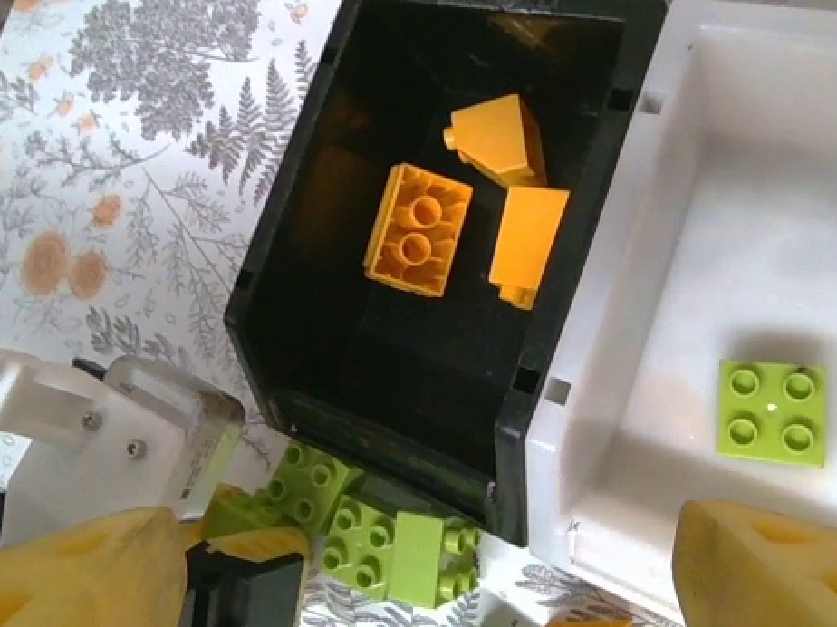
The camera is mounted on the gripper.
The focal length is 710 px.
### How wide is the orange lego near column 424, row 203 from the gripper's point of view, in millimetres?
~35 mm

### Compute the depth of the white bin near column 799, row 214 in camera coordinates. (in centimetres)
~25.4 cm

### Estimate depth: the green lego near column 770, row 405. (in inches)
~8.9 in

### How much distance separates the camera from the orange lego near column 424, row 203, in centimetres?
~29.3 cm

